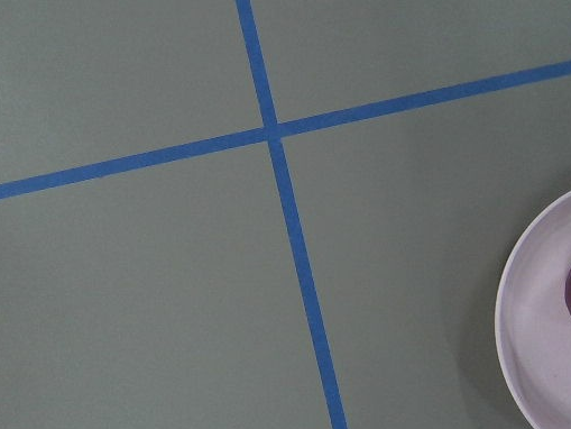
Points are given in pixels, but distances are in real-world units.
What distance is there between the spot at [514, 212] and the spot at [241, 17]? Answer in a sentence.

I get 9.3 inches.

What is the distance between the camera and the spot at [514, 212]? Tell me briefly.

14.2 inches or so.

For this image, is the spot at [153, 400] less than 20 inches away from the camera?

Yes

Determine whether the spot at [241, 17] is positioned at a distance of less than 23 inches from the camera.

Yes

